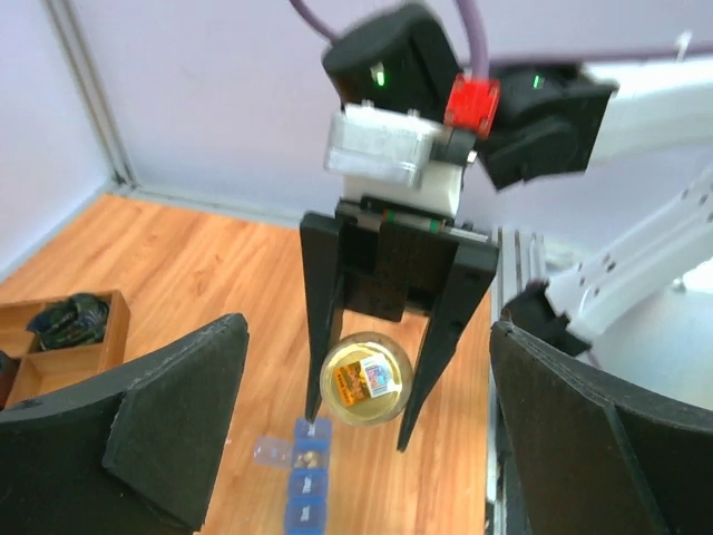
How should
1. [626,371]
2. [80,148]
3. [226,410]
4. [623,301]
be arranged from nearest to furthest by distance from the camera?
[226,410]
[623,301]
[626,371]
[80,148]

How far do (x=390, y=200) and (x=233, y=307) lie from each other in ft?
1.48

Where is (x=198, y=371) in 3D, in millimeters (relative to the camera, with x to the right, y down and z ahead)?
(-42, 25, 110)

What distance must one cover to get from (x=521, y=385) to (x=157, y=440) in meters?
0.09

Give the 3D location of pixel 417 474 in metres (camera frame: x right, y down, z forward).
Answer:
(0.058, 0.219, 0.467)

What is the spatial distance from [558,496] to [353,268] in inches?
7.22

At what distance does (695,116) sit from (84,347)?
61.6 cm

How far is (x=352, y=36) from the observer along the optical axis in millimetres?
255

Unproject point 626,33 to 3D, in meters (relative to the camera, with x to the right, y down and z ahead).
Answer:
(0.330, -0.298, 0.539)

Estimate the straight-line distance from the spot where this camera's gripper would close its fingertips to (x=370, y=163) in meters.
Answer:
0.07

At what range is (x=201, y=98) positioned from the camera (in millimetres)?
728

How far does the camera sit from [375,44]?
0.23m

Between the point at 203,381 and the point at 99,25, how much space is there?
79.4cm

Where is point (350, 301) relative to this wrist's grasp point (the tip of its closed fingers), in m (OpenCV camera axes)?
(-0.008, 0.001, 0.137)

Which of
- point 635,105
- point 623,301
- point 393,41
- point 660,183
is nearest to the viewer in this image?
point 393,41

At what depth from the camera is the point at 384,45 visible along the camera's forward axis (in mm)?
230

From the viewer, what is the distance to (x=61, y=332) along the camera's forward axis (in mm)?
501

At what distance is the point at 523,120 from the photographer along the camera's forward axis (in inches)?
10.24

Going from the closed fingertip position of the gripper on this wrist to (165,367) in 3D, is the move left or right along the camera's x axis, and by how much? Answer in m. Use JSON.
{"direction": "left", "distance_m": 0.043}

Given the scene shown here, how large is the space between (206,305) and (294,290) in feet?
0.42

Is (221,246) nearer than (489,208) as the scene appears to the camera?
Yes

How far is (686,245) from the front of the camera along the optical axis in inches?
14.45

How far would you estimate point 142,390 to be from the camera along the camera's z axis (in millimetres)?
83

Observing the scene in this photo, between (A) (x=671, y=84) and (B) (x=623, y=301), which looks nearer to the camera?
(A) (x=671, y=84)

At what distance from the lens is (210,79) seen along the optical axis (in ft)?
2.30

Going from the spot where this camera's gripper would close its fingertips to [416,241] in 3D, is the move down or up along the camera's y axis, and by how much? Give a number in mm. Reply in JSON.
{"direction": "up", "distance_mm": 34}
